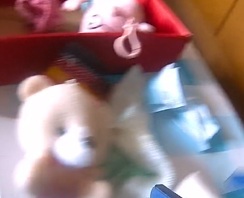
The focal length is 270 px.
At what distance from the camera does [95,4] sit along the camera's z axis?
32.9cm

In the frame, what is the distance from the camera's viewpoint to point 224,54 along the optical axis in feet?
2.689

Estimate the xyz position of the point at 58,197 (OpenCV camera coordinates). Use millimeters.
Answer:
(-43, 69, 178)

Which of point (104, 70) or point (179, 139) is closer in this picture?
point (104, 70)

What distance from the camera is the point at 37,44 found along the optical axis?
257 millimetres

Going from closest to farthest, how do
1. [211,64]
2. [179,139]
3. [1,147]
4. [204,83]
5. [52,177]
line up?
[52,177] < [1,147] < [179,139] < [204,83] < [211,64]

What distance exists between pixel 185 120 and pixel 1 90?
0.218 metres

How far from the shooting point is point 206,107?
380 mm

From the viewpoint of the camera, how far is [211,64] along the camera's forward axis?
88.5 centimetres

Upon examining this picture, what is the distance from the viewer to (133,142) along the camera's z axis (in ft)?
0.775

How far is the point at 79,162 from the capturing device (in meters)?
0.176

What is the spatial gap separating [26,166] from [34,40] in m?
0.138

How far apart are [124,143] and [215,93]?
23.0 cm

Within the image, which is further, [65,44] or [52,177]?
[65,44]

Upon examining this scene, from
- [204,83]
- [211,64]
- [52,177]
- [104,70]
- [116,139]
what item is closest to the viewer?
[52,177]

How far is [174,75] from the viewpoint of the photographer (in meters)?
0.313

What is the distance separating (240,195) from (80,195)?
217 millimetres

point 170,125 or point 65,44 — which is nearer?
point 65,44

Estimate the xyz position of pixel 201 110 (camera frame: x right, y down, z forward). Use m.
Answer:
(0.098, 0.012, 0.327)

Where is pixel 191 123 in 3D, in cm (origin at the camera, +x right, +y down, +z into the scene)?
(8.5, 2.8, 32.3)

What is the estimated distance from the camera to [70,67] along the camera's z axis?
0.826 feet

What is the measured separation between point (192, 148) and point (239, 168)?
0.078 m

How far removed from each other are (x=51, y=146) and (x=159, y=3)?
0.988 ft
